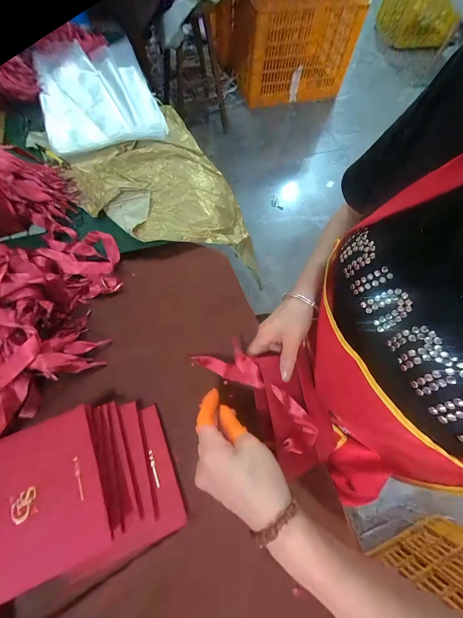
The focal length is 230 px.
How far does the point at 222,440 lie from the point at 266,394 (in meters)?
0.089

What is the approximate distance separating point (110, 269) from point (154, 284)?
0.076 m

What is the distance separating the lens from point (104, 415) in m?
0.287

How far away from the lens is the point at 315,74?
154.7 cm

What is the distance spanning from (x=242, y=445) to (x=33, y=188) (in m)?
0.506

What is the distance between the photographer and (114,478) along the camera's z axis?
10.50 inches

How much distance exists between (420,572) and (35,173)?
1215mm

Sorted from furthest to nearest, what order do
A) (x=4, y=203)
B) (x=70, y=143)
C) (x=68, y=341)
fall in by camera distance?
(x=70, y=143)
(x=4, y=203)
(x=68, y=341)

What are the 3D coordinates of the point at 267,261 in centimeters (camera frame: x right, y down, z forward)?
(17.2, -22.4, 107.0)

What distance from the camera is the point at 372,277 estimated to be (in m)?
0.188

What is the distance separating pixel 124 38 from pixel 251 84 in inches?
53.74

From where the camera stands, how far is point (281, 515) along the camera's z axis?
0.565 feet

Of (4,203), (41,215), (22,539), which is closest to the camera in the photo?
(22,539)

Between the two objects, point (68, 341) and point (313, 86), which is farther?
point (313, 86)

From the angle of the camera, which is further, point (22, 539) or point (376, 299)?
point (22, 539)

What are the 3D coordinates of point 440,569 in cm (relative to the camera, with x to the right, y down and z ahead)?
(50.9, 63.6, 55.0)

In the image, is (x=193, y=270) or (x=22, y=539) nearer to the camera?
(x=22, y=539)

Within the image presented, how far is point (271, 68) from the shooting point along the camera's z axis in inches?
55.86

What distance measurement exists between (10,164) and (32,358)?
0.322 m

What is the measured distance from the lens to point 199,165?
1.713 ft

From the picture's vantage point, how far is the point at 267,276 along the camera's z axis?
101.2 cm

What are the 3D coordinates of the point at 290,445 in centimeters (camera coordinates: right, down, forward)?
(6.6, 15.4, 25.4)

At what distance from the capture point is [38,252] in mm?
362
